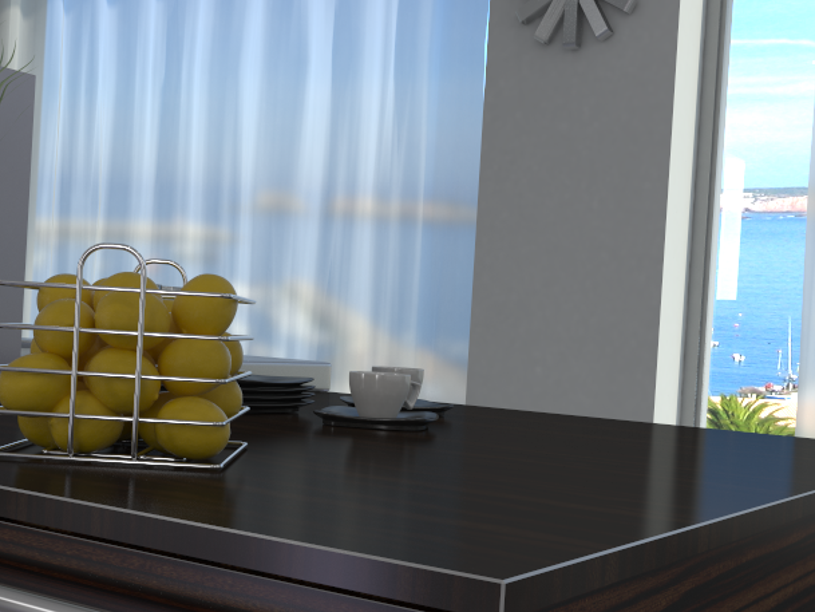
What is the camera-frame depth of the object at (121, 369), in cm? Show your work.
Opposite edges: (86, 382), (155, 366)
Actual size across the view ≈ 6.0 cm
Size in pixels = sqrt((155 - 86)^2 + (382 - 366)^2) = 71 px
Focal length ≈ 1190 px
Distance = focal length * actual size / size in pixels = 1190 * 6.0 / 71 = 100.6 cm
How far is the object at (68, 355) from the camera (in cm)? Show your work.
Opposite edges: (31, 352), (104, 347)
Actual size across the view ≈ 6.5 cm
Size in pixels = sqrt((104 - 31)^2 + (352 - 347)^2) = 73 px
Distance = focal length * actual size / size in pixels = 1190 * 6.5 / 73 = 106.0 cm
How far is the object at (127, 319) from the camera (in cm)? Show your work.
Opposite edges: (95, 323), (172, 323)
Actual size across the view ≈ 6.4 cm
Size in pixels = 172 - 95 = 77 px
Distance = focal length * actual size / size in pixels = 1190 * 6.4 / 77 = 98.9 cm
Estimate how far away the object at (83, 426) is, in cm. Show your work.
Opposite edges: (50, 423), (122, 423)
Actual size across the view ≈ 6.0 cm
Size in pixels = 122 - 50 = 72 px
Distance = focal length * actual size / size in pixels = 1190 * 6.0 / 72 = 99.2 cm
